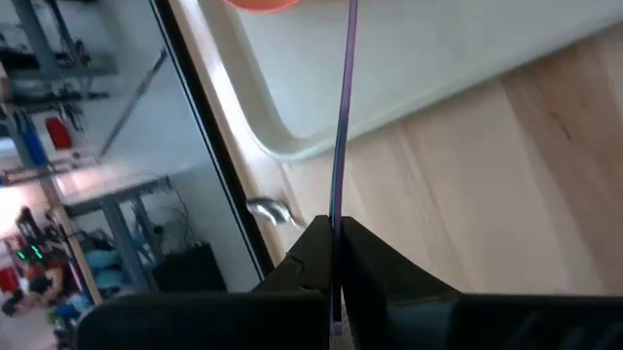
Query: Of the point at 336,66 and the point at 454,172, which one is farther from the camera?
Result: point at 336,66
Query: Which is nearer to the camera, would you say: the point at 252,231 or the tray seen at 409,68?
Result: tray seen at 409,68
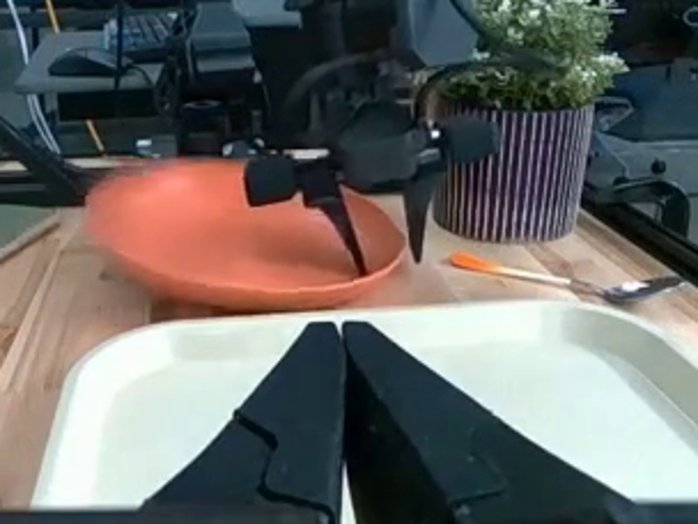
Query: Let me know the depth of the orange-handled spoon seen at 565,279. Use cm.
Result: 63.4
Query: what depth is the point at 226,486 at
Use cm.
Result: 6.1
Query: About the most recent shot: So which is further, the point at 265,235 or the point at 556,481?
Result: point at 265,235
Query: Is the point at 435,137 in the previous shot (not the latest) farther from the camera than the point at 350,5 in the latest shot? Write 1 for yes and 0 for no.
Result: 0
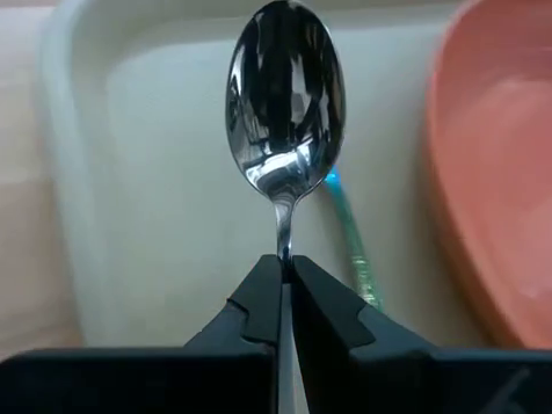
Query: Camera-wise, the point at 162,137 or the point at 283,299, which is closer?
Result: point at 283,299
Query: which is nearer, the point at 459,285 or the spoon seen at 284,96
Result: spoon seen at 284,96
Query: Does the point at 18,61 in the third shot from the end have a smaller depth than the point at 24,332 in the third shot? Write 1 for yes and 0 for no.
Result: 0
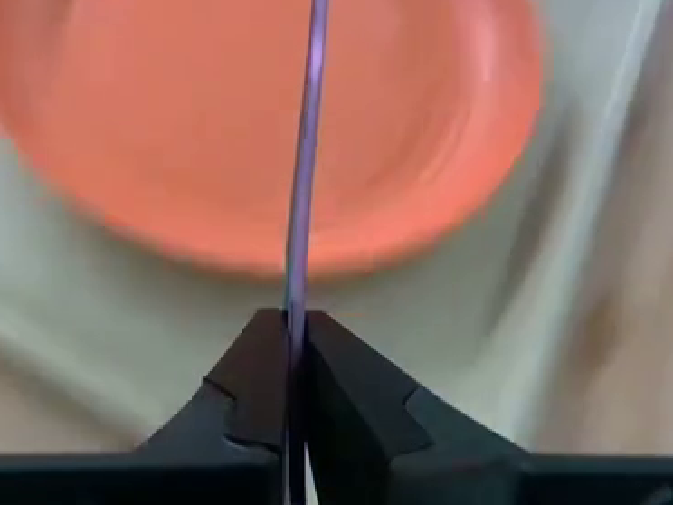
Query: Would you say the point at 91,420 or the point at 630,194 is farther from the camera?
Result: point at 630,194
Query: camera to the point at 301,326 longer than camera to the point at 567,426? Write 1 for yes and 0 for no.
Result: 0
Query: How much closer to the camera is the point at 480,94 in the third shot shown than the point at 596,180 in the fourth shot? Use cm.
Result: 9.5
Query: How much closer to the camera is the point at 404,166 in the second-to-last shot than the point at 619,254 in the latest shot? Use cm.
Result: 11.4
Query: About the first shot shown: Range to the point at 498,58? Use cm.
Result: 15.9
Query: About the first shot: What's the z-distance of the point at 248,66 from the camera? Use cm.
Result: 31.2
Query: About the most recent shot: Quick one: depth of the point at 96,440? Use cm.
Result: 19.6
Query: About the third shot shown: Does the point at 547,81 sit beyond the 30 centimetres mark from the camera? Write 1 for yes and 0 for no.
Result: 0
